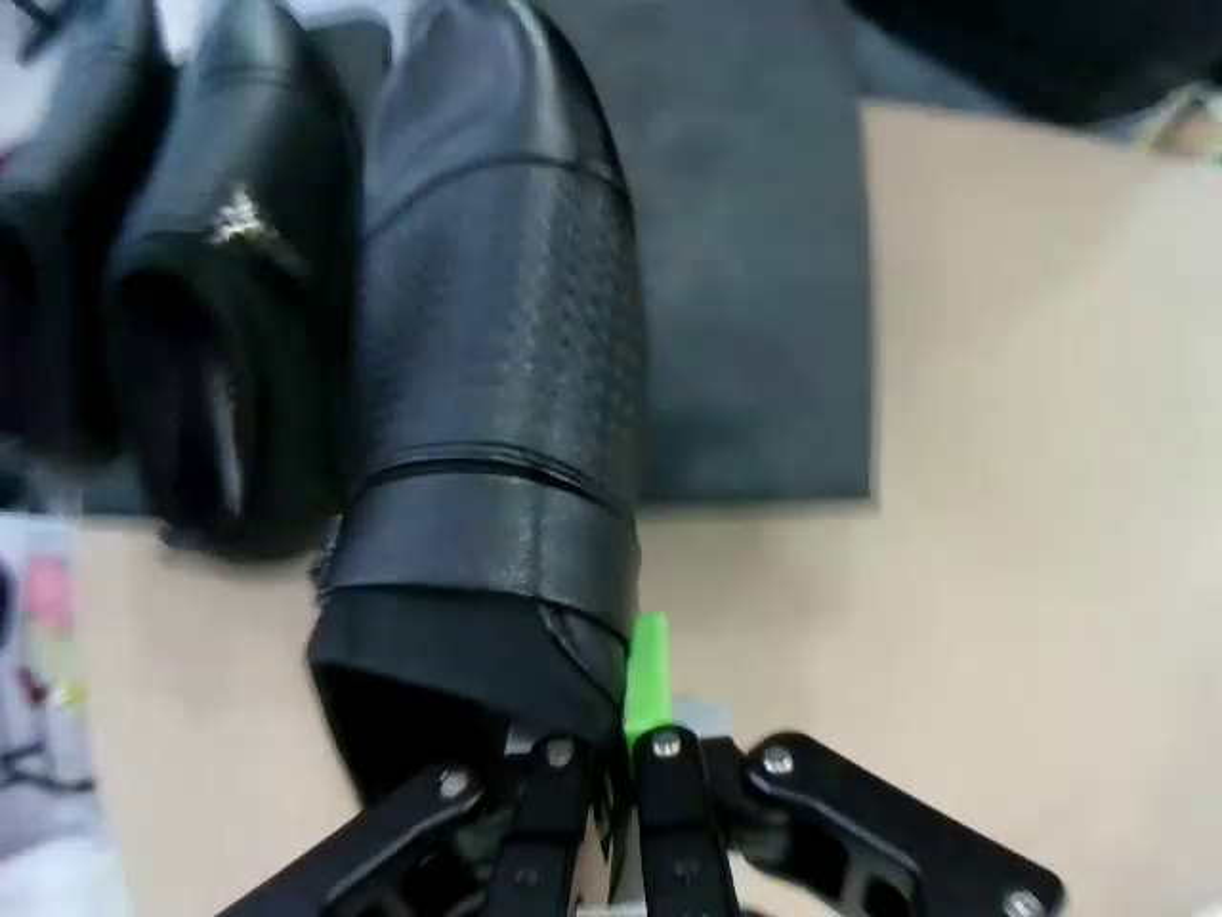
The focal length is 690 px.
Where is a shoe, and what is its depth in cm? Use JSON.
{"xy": [478, 597], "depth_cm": 11.4}
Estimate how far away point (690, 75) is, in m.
0.277
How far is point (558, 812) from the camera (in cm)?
9.2
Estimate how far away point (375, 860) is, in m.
0.083
